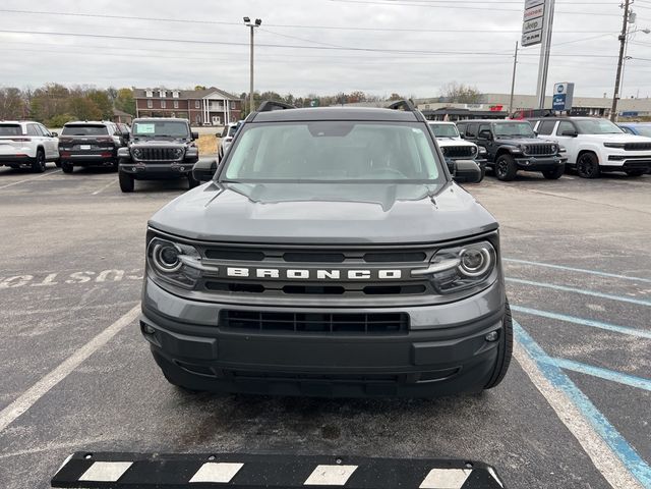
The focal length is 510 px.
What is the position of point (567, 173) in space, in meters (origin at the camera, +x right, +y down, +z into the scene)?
(8.83, -2.58, 18.64)

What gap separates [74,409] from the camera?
3.09m

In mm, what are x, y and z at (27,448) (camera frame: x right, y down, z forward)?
(-1583, 1085, 2715)

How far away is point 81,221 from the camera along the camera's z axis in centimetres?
950

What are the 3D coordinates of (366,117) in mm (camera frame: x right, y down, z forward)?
(336, -1033, 4160)

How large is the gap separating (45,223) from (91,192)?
466 cm

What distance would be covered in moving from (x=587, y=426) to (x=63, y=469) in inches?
109

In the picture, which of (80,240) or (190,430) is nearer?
(190,430)

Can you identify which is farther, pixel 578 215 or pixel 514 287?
pixel 578 215

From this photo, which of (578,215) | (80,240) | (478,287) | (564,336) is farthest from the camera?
(578,215)

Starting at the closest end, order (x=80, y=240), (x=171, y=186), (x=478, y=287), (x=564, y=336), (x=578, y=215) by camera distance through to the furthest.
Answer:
(x=478, y=287)
(x=564, y=336)
(x=80, y=240)
(x=578, y=215)
(x=171, y=186)

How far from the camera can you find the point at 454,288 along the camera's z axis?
2.41 meters

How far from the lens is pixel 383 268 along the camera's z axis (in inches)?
91.3

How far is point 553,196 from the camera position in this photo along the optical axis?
43.7ft

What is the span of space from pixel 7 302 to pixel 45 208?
22.9ft

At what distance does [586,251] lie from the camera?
7246mm

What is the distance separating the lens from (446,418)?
298 cm

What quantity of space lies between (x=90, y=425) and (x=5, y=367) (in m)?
1.17

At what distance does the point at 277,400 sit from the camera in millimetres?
3184

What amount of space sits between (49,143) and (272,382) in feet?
66.7

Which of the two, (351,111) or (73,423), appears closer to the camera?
(73,423)

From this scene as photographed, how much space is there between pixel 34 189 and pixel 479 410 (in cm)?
1472

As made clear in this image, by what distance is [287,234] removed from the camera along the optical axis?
2.36 meters
